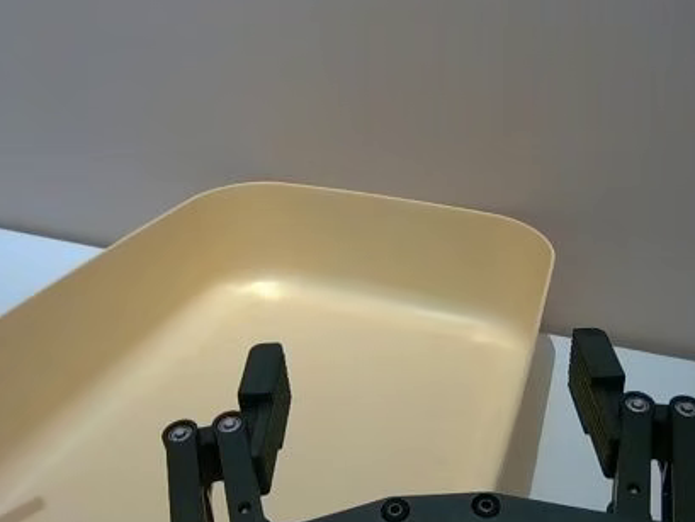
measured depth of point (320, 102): 17.3 in
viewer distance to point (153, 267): 17.2 in
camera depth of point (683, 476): 5.3 in
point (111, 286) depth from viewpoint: 16.1 in
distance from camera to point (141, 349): 17.0 in
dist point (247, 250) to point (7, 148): 9.0 in
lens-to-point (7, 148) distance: 22.0 in
